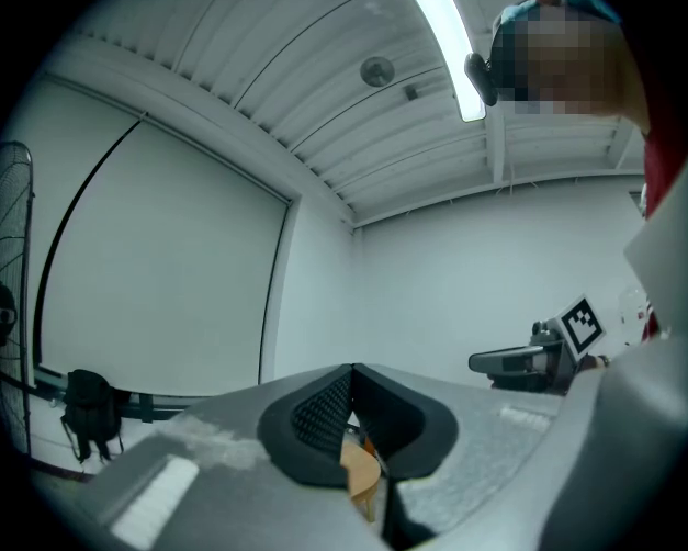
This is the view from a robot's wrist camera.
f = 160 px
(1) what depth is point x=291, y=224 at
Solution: Somewhere near 159 cm.
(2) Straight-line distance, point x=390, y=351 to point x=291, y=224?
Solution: It comes to 170 cm.
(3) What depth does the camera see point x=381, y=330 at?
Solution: Its depth is about 180 cm.
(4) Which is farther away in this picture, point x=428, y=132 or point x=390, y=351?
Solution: It would be point x=390, y=351.
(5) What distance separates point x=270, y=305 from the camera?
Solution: Its depth is about 138 cm.
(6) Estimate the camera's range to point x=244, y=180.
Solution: I'd say 134 cm.
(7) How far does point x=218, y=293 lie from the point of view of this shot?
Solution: 108 cm, roughly.
